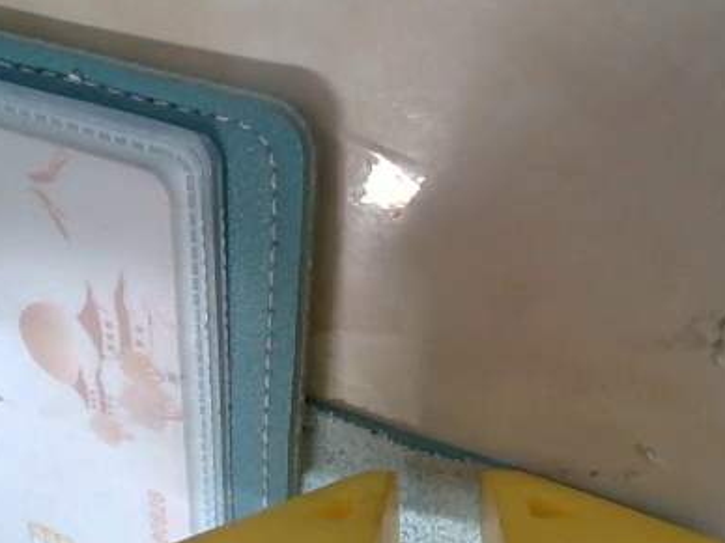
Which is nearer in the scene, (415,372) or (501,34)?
(501,34)

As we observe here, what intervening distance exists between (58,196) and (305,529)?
0.151 feet

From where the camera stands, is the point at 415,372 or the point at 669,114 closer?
the point at 669,114

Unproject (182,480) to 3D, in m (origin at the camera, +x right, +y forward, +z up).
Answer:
(-0.024, 0.103, -0.028)

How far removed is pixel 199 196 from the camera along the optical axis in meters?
0.080

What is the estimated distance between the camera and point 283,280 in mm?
84

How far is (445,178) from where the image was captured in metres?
0.075

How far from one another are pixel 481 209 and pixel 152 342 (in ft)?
0.143

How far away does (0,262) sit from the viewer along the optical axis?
0.096 m

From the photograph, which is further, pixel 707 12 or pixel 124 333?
pixel 124 333

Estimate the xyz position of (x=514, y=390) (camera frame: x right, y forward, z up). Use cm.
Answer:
(1.8, 8.5, -1.4)

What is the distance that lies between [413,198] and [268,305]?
0.022m

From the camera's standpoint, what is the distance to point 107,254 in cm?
8.8

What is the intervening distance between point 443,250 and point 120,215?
1.42 inches

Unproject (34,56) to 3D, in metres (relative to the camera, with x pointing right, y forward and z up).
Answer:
(-0.037, 0.085, 0.024)

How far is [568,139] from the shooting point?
6.8 cm

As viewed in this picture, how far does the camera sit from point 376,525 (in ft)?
0.250

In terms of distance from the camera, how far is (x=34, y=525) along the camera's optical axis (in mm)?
124

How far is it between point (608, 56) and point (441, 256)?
0.092ft

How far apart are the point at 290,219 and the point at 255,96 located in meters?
0.014

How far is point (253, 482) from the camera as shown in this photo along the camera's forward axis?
0.101 m
